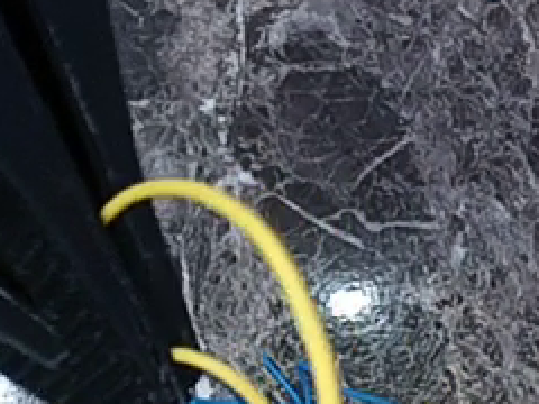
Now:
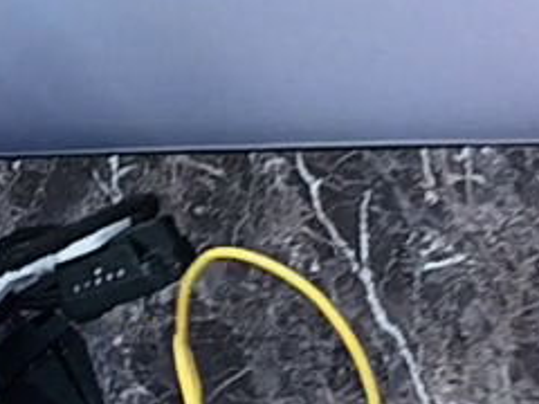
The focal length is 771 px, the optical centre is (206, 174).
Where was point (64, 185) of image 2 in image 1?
out of view
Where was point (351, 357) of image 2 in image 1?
out of view
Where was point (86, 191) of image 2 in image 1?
out of view
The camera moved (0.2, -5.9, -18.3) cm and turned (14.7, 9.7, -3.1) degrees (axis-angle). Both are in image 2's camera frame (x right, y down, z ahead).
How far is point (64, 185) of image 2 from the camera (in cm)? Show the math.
In image 1: out of view, so can't triangulate
Depth ≈ 63.6 cm
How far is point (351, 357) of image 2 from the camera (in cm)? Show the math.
In image 1: out of view, so can't triangulate
Depth ≈ 53.3 cm
